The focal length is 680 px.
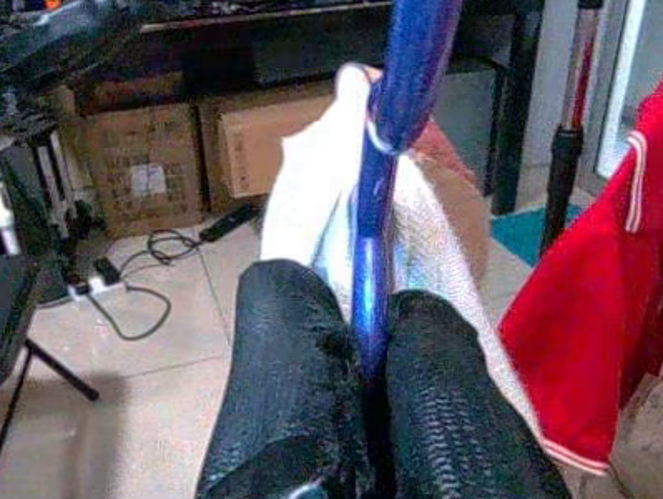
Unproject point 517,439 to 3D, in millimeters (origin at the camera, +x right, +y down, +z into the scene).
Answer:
(18, 18, 65)

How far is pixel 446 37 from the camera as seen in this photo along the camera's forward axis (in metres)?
0.07

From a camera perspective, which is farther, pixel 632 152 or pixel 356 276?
pixel 632 152

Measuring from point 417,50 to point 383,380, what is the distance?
3.6 centimetres

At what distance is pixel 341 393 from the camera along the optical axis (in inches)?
2.67

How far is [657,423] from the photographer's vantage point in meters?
0.56

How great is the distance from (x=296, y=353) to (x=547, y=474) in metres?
0.03

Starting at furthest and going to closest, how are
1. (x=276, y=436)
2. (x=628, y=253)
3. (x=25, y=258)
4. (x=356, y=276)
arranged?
(x=25, y=258)
(x=628, y=253)
(x=356, y=276)
(x=276, y=436)

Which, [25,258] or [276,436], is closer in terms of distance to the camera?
[276,436]

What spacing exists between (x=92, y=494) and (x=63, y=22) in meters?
1.00

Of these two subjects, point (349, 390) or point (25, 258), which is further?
point (25, 258)

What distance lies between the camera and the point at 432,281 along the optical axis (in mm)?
107

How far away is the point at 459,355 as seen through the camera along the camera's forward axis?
0.07 meters

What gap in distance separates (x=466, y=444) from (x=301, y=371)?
0.02 m

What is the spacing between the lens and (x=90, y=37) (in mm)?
350

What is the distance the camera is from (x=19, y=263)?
114.3cm

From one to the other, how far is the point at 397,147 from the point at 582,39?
0.66m

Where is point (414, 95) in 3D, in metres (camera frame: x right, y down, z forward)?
(0.009, -0.017, 0.072)

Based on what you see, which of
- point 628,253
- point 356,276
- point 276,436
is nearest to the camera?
point 276,436

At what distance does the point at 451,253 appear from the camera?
11.7 cm

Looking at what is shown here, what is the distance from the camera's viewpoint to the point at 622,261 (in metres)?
0.48

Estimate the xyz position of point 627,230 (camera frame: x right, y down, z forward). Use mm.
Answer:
(208, -14, 483)
